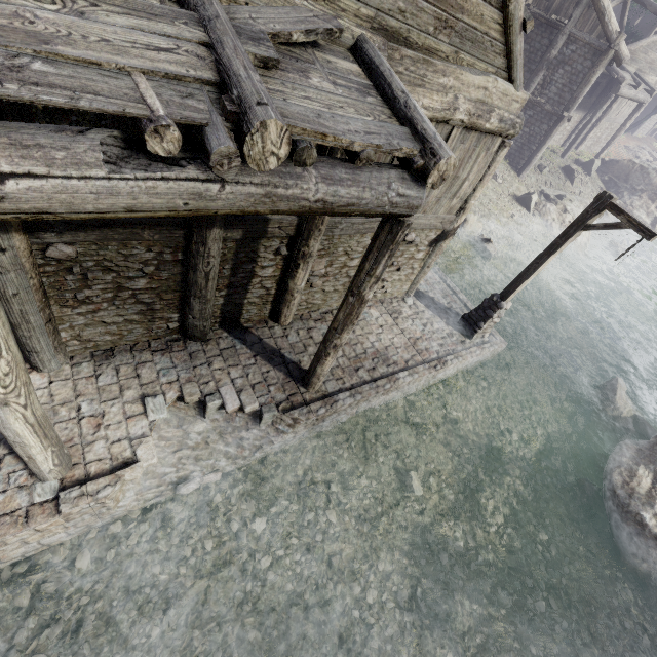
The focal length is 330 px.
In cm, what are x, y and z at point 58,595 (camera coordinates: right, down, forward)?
(-431, 426, 523)

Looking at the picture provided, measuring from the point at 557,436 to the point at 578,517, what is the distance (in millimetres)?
2421

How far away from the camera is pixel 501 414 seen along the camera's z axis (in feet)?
34.3

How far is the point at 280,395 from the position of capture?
23.7 feet

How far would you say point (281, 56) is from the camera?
3.52 metres

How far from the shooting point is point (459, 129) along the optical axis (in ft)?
21.5

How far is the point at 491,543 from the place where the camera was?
7848 mm

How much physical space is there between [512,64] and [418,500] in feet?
30.5

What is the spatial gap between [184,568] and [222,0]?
8.29 m

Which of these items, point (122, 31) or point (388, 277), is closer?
point (122, 31)

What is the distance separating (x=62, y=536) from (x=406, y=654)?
6439 mm

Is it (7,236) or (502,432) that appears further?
(502,432)

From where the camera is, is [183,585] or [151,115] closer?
[151,115]

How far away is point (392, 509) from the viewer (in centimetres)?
767

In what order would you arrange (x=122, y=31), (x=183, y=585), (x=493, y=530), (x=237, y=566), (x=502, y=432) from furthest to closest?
(x=502, y=432) → (x=493, y=530) → (x=237, y=566) → (x=183, y=585) → (x=122, y=31)

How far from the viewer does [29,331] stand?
201 inches

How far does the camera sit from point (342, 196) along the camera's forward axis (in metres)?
3.51

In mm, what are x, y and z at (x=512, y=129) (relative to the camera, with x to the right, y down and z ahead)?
(4084, -4403, 7281)

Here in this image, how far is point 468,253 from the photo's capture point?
1518 centimetres

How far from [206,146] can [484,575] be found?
377 inches

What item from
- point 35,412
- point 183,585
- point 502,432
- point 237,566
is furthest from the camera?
point 502,432

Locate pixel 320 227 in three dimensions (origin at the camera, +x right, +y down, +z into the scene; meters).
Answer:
(-0.15, -1.97, 6.39)

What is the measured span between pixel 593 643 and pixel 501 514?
110 inches
